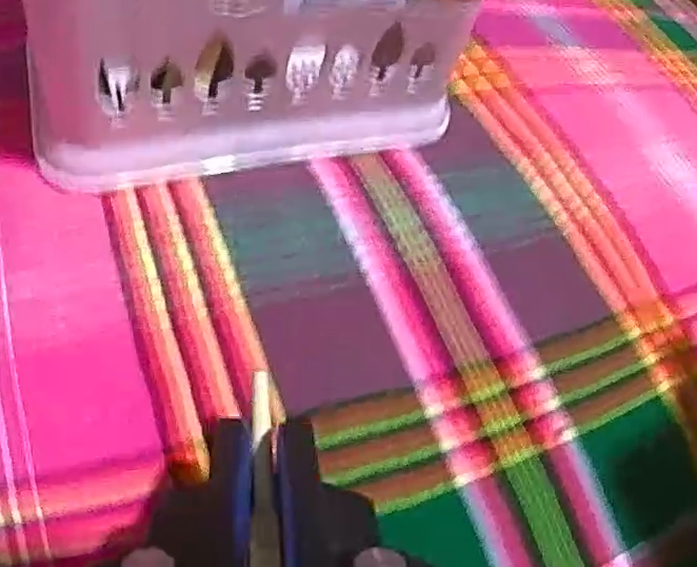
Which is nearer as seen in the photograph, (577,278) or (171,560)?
(171,560)

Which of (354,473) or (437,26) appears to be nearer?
(354,473)

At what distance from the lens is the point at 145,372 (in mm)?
154

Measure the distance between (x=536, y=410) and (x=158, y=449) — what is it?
0.10 m

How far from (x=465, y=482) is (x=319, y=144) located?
0.378ft

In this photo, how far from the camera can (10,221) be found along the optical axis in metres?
0.17

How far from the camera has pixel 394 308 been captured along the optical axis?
0.18 metres

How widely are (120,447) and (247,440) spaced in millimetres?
47

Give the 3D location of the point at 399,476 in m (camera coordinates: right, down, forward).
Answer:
(0.013, 0.047, 0.154)

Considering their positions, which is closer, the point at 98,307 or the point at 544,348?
the point at 98,307

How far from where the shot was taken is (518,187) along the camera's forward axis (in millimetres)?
222

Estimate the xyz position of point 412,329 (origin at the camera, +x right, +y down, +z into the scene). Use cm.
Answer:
(1.8, 1.3, 17.9)

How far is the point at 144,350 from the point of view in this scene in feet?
0.52

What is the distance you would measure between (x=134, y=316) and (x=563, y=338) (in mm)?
124

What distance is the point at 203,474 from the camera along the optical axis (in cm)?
14.4

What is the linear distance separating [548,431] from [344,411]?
0.06 m

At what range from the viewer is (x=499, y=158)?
0.23 m

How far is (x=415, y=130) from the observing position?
8.80 inches

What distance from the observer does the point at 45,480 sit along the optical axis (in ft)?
0.43

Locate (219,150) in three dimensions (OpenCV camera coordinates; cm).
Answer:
(-3.9, -4.1, 19.5)

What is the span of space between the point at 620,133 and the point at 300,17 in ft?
0.53

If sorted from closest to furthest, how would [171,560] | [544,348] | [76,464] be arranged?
[171,560]
[76,464]
[544,348]

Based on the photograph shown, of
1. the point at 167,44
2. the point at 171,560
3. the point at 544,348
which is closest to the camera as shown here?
the point at 171,560
